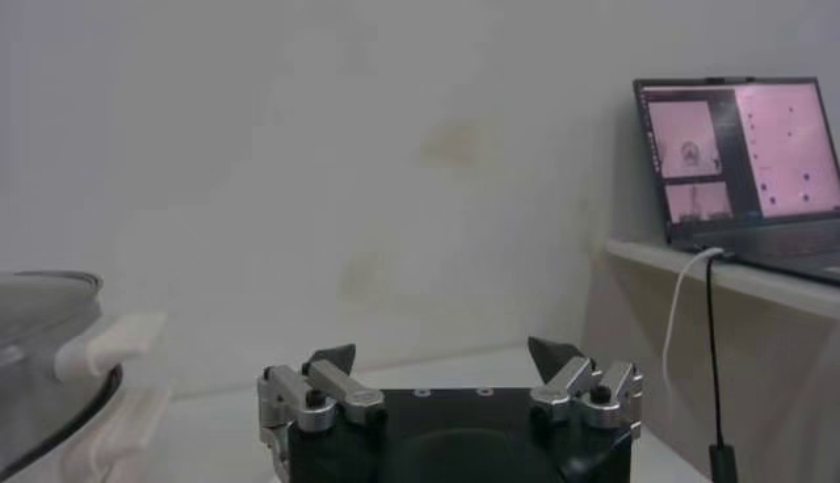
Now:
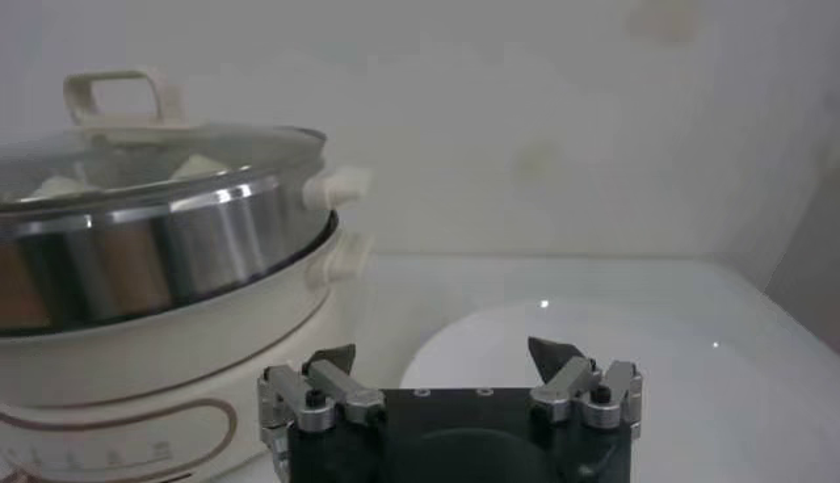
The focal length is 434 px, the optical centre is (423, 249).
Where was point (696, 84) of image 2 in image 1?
[486, 197]
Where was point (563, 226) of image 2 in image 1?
[397, 333]
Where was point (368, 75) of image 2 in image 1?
[172, 203]
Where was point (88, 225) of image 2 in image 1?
out of view
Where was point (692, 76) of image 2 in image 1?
[482, 191]
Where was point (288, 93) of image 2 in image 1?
[71, 226]
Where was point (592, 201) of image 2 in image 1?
[419, 306]
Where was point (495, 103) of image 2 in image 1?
[313, 223]
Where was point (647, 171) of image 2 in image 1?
[462, 273]
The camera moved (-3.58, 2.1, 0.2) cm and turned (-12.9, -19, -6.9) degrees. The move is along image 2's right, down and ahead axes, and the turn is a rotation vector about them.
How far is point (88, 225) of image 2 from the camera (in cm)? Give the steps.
In image 1: out of view, so can't triangulate
Depth by eye ≈ 21.7 cm
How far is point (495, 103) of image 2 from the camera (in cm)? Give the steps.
In image 1: (313, 223)
Lens distortion: small
Without the rotation = (313, 223) rotated by (12.9, 19, 6.9) degrees = (468, 119)
Disparity in x = 468 − 495 = -27 px
Pixels from centre = 468 − 423 = 45 px
Depth = (focal length × move right − pixels from centre × move ahead) / disparity = (434 × (-3.58) − 45 × 0.2) / (-27) = (-1553.72 − 9) / (-27) = -1562.72 / (-27) = 57.9 cm
